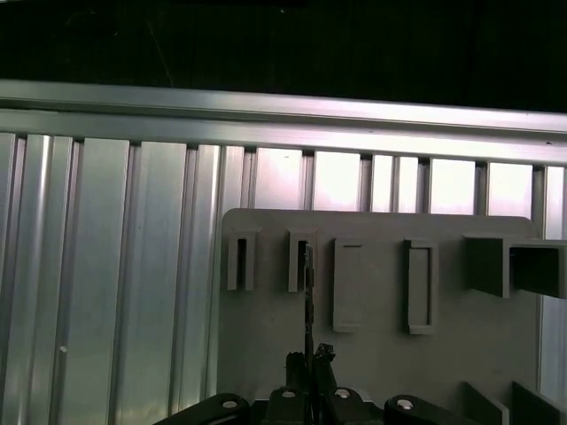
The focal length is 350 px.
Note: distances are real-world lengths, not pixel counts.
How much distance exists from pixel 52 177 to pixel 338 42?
100.0 centimetres

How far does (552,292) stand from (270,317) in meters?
0.167

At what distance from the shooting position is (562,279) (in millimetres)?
193

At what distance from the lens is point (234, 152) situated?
23.8cm

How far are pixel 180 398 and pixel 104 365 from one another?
0.055m

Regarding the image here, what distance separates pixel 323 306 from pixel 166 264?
0.353 feet

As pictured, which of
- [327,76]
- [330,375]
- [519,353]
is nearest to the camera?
[330,375]

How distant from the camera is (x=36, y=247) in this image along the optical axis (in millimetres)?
235

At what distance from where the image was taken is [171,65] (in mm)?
1035

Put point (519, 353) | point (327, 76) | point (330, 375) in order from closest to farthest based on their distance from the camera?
point (330, 375)
point (519, 353)
point (327, 76)

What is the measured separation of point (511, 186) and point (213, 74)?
0.962 meters

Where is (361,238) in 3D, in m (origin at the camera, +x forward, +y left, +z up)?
(0.228, -0.051, -0.014)

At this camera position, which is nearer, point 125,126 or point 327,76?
point 125,126

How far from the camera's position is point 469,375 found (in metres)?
0.227

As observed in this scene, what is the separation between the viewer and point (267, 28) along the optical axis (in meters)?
1.043

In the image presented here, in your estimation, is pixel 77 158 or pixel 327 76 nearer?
pixel 77 158

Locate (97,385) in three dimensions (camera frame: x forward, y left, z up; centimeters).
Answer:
(23.3, 12.4, -11.3)

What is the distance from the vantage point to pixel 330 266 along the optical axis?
0.229 m

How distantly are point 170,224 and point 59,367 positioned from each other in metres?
0.122

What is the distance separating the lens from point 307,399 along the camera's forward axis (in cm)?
12.0

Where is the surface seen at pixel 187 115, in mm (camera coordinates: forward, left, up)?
(241, 65, 70)

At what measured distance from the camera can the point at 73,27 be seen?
1.035m
